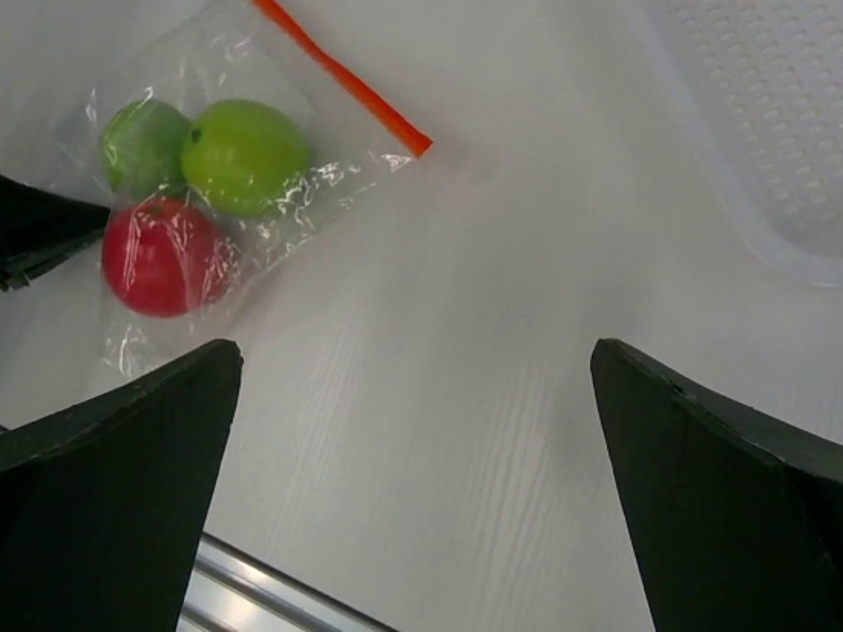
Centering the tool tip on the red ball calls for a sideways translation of 164 millimetres to the left.
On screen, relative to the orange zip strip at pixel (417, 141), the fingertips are lower.
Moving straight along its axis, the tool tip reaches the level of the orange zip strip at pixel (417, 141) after 245 millimetres.
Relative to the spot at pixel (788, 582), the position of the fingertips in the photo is higher.
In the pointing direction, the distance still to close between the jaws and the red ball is 172 millimetres.
